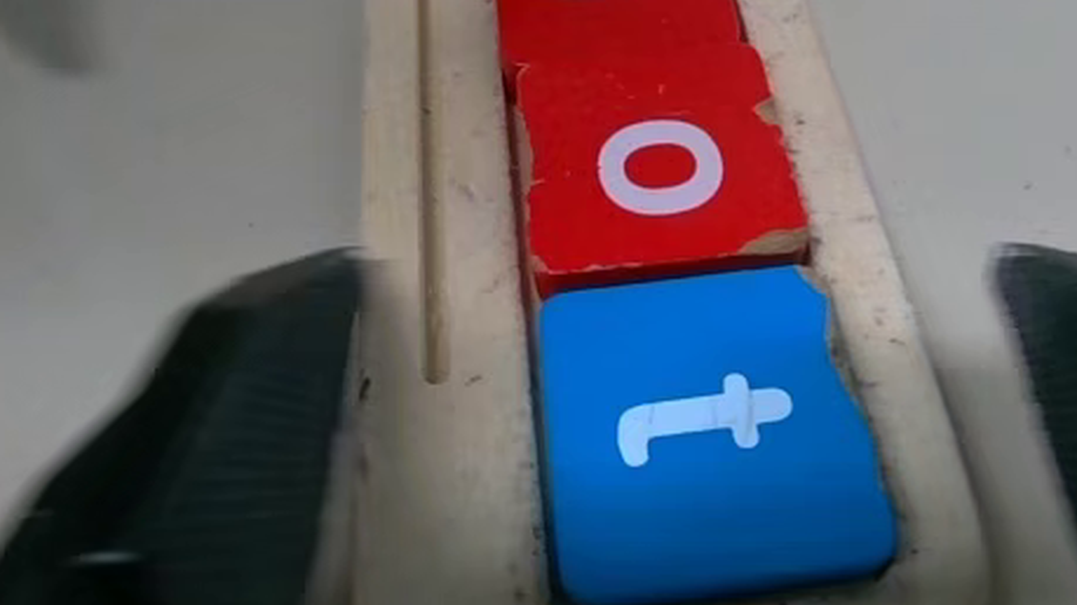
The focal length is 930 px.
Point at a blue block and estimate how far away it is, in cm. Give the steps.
Pixel: (742, 491)
Endpoints: (546, 458), (863, 416)
Span in pixels = sqrt((863 - 546)**2 + (458 - 416)**2) = 320 px
Actual span ~ 3.0 cm
Depth = focal length * actual span / span in pixels = 930 * 3.0 / 320 = 8.7 cm
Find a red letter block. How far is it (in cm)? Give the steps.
Pixel: (660, 174)
Endpoints: (524, 181), (782, 145)
Span in pixels = sqrt((782 - 524)**2 + (181 - 145)**2) = 260 px
Actual span ~ 3.0 cm
Depth = focal length * actual span / span in pixels = 930 * 3.0 / 260 = 10.7 cm
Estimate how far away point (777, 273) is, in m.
0.10
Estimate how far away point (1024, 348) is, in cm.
9.4
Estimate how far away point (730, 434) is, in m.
0.09
